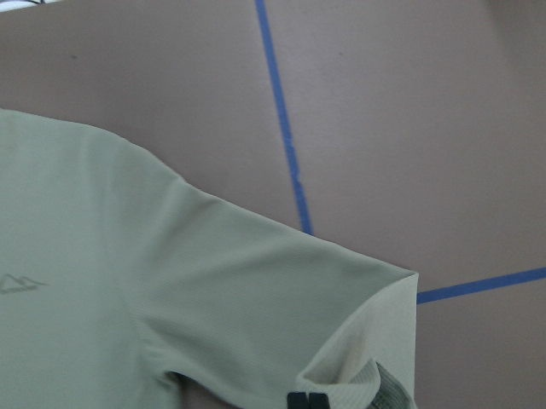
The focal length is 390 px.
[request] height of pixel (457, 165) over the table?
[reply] 0.0 centimetres
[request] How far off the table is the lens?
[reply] 38.1 centimetres
